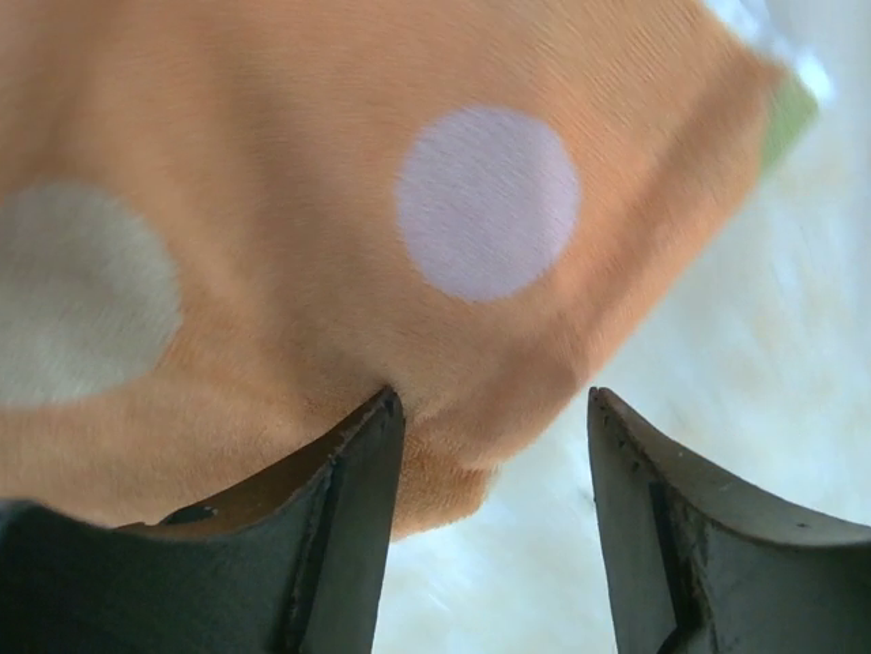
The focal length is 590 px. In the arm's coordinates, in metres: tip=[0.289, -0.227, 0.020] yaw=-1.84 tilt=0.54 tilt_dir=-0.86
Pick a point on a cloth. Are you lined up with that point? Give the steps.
Cloth: pixel (272, 207)
Where the gripper would land: (481, 385)
Gap right in the image: about -0.045 m
Gap up in the image: about 0.052 m
Image right, in the arm's axes = (cos(yaw), sin(yaw)) = (cos(-1.84), sin(-1.84)) = (-0.266, -0.964)
Image up, in the arm's axes = (-sin(yaw), cos(yaw)) = (0.964, -0.266)
Move = gap right * image right + gap up * image up = -0.045 * (-0.266, -0.964) + 0.052 * (0.964, -0.266) = (0.062, 0.030) m
Target = tip + move = (0.289, -0.227) + (0.062, 0.030) = (0.351, -0.197) m
Distance to move = sqrt(0.062^2 + 0.030^2) = 0.069 m
Lined up (within 0.02 m)? 0.069 >= 0.02, so no
